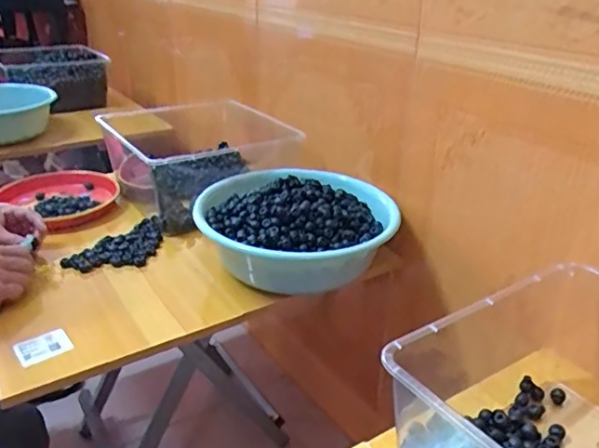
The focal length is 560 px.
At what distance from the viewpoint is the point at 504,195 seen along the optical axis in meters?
0.732

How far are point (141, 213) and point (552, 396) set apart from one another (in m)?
0.730

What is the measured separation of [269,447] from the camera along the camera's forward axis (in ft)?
3.912

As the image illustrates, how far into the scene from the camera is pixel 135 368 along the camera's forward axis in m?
1.266

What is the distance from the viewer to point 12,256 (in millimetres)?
752

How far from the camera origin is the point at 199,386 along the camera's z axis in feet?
4.050

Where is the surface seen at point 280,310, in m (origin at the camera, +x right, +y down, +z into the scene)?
(-0.050, 0.228, 1.461)

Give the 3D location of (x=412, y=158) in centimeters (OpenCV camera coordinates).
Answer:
(17.3, -10.0, 85.3)

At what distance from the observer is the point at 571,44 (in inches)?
24.02

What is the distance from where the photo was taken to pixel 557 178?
0.659m

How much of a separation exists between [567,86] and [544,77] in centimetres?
3.1

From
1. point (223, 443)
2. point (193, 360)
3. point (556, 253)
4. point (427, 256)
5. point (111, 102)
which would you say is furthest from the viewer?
point (111, 102)

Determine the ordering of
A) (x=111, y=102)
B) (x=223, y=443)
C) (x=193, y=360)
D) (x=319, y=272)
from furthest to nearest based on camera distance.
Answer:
1. (x=111, y=102)
2. (x=223, y=443)
3. (x=193, y=360)
4. (x=319, y=272)

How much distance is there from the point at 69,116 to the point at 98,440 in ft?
3.185

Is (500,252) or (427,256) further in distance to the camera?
(427,256)

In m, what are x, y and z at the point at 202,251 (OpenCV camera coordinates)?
(-0.162, 0.046, 0.927)

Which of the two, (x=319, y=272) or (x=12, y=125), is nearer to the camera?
(x=319, y=272)

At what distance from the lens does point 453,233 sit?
81.4cm

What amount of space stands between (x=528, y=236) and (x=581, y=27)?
249 mm

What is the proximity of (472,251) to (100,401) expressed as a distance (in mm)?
834

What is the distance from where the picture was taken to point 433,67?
0.789m

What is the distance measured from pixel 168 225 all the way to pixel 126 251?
0.307 ft

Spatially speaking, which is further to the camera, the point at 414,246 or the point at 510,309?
the point at 414,246
